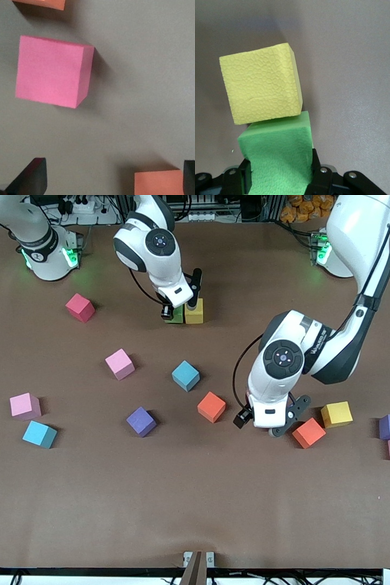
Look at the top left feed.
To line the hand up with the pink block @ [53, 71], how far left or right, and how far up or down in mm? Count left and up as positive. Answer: (61, 69)
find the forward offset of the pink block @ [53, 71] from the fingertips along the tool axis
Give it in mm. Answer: 58
